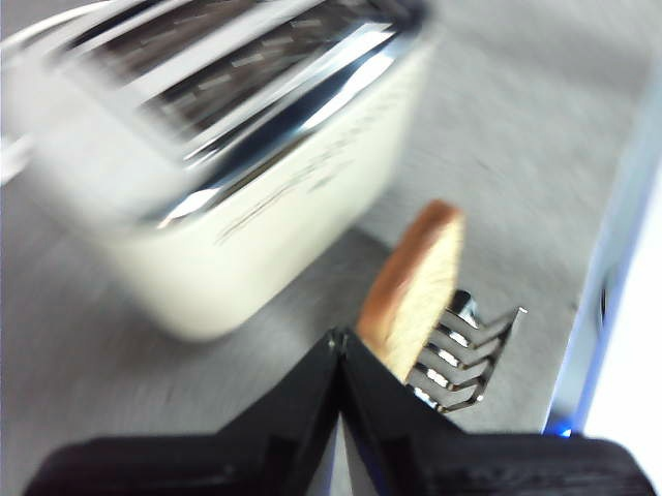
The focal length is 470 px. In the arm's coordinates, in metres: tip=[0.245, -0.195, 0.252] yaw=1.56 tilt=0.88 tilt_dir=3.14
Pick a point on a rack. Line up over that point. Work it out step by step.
Rack: at (467, 345)
Going straight down, the gripper lands at: (344, 462)
Gap right in the picture ≈ 0.100 m
Gap up in the picture ≈ 0.086 m
Picture right, in the arm's axes = (cos(yaw), sin(yaw)) = (cos(1.56), sin(1.56)) = (0.011, 1.000)
Picture up, in the arm's axes = (-sin(yaw), cos(yaw)) = (-1.000, 0.011)
Move = gap right · picture right + gap up · picture up = 0.100 · (0.011, 1.000) + 0.086 · (-1.000, 0.011) = (-0.085, 0.101) m
New position = tip + move = (0.245, -0.195) + (-0.085, 0.101) = (0.160, -0.094) m
Distance to move = √((-0.085)² + 0.101²) = 0.132 m
Lined up before moving (within 0.02 m)? 0.132 ≥ 0.02, so no
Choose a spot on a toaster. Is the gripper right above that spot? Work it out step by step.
Toaster: at (238, 196)
Going straight down, the gripper lands at: (344, 462)
Gap right in the picture ≈ -0.052 m
Gap up in the picture ≈ 0.105 m
Picture right, in the arm's axes = (cos(yaw), sin(yaw)) = (cos(1.56), sin(1.56)) = (0.011, 1.000)
Picture up, in the arm's axes = (-sin(yaw), cos(yaw)) = (-1.000, 0.011)
Move = gap right · picture right + gap up · picture up = -0.052 · (0.011, 1.000) + 0.105 · (-1.000, 0.011) = (-0.106, -0.051) m
New position = tip + move = (0.245, -0.195) + (-0.106, -0.051) = (0.139, -0.246) m
Distance to move = √((-0.106)² + (-0.051)²) = 0.118 m
Lined up (within 0.02 m)? 0.118 ≥ 0.02, so no
